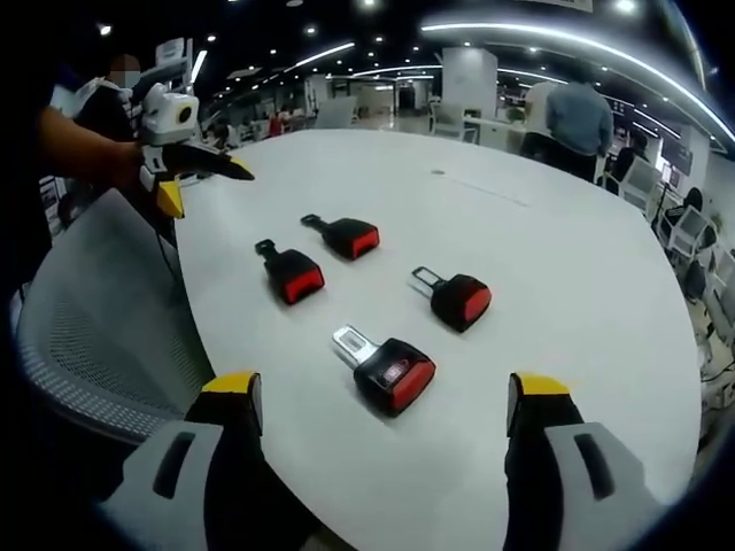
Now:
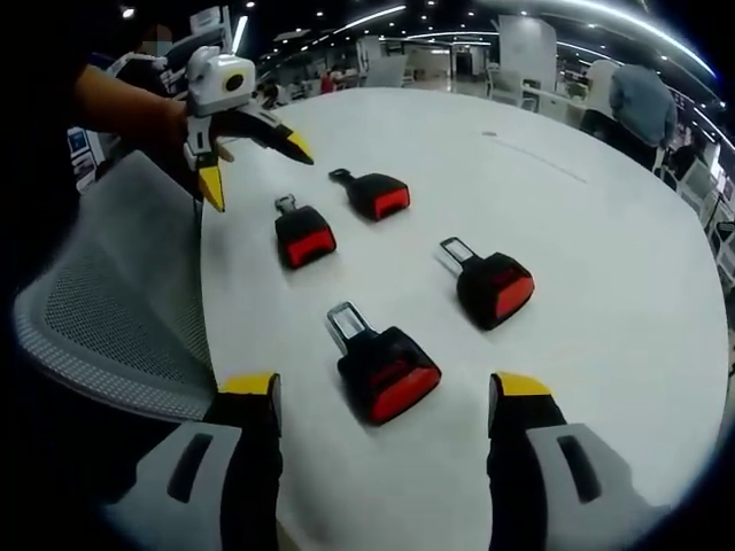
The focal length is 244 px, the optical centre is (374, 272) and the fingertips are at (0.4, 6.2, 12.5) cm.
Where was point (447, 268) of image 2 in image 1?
[420, 292]
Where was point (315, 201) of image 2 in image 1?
[296, 245]
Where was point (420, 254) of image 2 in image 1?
[396, 283]
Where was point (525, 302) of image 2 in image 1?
[486, 308]
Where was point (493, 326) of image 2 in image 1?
[464, 329]
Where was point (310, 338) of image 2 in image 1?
[318, 358]
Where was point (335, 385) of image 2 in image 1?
[350, 391]
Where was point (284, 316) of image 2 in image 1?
[291, 344]
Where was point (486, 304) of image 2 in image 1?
[457, 313]
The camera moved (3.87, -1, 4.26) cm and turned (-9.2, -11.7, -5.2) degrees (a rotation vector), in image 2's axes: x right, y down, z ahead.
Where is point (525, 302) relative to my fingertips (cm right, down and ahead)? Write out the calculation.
In image 1: (486, 308)
Lens distortion: too large to triangulate
Depth by eye ~ 16.7 cm
Right of the camera ~ 12.1 cm
Down from the camera ~ 2.4 cm
From the fingertips = (right, down, depth) - fingertips = (12.1, 2.4, 16.7) - (0.4, 6.2, 12.5) = (11.7, -3.8, 4.2) cm
Between the fingers? no
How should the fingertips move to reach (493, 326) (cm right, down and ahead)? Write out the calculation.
In image 1: (464, 329)
Lens distortion: too large to triangulate
Depth by eye ~ 16.2 cm
Right of the camera ~ 8.8 cm
Down from the camera ~ 4.0 cm
From the fingertips = (right, down, depth) - fingertips = (8.8, 4.0, 16.2) - (0.4, 6.2, 12.5) = (8.4, -2.2, 3.7) cm
Between the fingers? no
